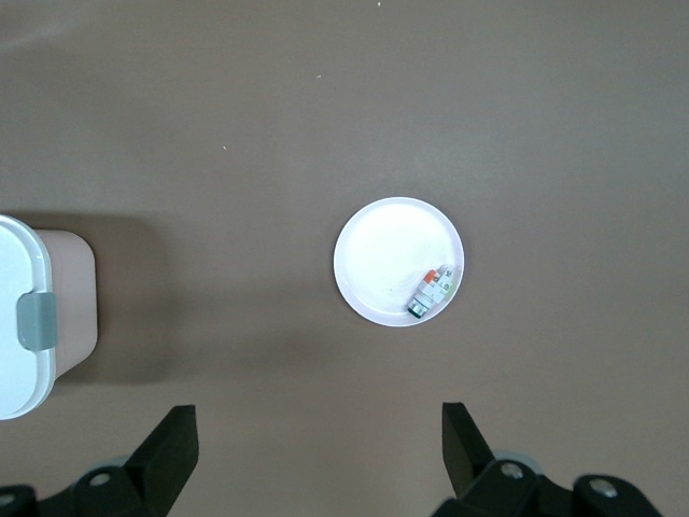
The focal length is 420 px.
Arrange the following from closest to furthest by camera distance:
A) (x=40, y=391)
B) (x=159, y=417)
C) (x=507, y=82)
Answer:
(x=40, y=391)
(x=507, y=82)
(x=159, y=417)

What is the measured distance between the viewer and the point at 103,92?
23.21 inches

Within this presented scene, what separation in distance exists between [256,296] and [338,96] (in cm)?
31.1

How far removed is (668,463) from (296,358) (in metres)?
0.587

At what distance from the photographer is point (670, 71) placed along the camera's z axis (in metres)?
0.580

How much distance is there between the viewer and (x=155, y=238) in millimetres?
607

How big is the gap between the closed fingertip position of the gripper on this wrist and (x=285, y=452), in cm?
53.2

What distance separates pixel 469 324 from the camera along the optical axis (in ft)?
2.014

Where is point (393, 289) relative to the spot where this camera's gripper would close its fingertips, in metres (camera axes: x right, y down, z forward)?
(0.078, -0.018, 0.443)

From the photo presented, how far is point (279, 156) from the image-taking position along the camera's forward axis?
59.6cm

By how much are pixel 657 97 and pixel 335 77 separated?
45.6cm

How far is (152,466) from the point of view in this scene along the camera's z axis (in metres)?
0.115

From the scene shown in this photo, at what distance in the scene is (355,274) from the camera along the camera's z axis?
60.4 centimetres

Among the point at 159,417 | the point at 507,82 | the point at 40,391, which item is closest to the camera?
the point at 40,391

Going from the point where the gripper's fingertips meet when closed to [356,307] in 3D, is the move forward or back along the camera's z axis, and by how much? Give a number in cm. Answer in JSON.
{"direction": "forward", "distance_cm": 43.7}

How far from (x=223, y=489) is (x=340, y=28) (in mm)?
706

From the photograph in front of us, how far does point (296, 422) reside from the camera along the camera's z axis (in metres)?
0.629

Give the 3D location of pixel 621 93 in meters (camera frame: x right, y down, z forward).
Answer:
(0.388, -0.236, 0.583)

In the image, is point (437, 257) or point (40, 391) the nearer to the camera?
point (40, 391)

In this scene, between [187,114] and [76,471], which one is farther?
[76,471]

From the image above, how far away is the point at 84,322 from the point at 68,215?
16.3cm

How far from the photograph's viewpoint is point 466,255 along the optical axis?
605mm

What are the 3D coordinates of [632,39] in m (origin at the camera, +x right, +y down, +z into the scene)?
(0.399, -0.309, 0.577)

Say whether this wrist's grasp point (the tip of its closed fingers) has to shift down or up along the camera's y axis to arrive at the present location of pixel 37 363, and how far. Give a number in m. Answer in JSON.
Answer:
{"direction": "down", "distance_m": 0.057}

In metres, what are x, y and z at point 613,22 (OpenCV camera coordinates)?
(0.371, -0.332, 0.575)

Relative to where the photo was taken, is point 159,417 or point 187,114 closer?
point 187,114
